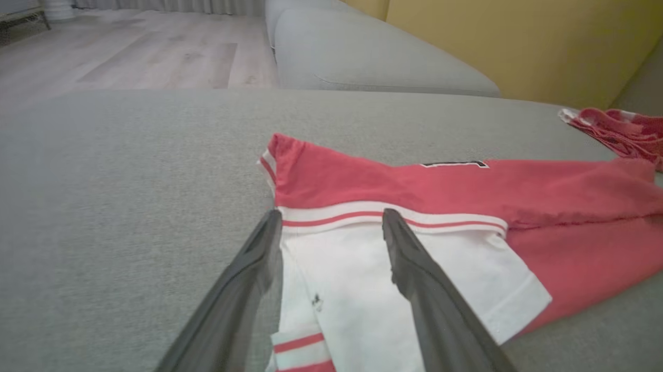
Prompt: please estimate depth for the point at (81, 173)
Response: Approx. 0.205 m

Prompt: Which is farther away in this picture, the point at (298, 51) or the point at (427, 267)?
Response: The point at (298, 51)

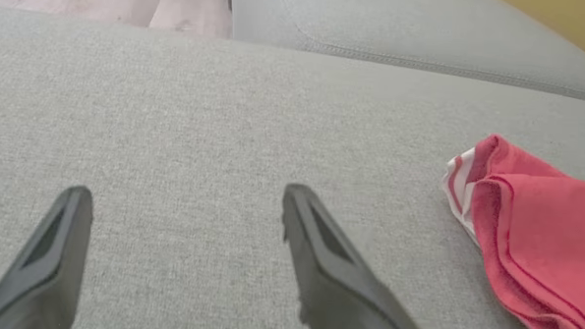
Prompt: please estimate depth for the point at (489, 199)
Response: Approx. 0.258 m

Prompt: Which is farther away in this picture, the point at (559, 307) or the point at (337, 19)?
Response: The point at (337, 19)

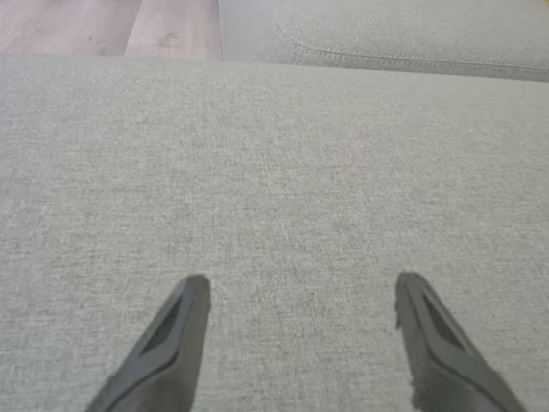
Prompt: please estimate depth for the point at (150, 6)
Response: Approx. 1.722 m

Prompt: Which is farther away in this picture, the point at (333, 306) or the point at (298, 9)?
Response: The point at (298, 9)

